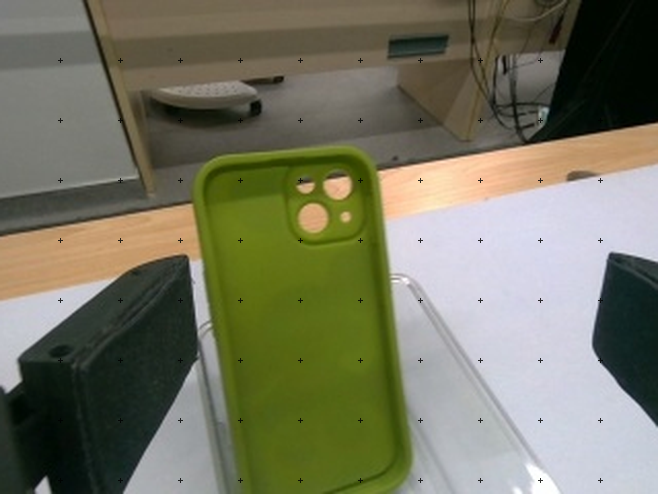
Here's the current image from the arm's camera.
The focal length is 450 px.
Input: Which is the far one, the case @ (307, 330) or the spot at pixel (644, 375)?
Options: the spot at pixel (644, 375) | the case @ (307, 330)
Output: the case @ (307, 330)
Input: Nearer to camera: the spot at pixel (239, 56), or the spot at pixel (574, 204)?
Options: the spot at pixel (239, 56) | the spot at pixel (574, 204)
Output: the spot at pixel (574, 204)
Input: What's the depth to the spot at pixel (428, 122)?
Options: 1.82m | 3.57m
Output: 1.82m
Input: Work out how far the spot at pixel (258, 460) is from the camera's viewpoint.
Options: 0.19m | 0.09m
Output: 0.19m
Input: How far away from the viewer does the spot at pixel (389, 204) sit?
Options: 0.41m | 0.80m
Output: 0.41m
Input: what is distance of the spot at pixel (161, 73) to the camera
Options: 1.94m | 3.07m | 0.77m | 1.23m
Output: 1.23m
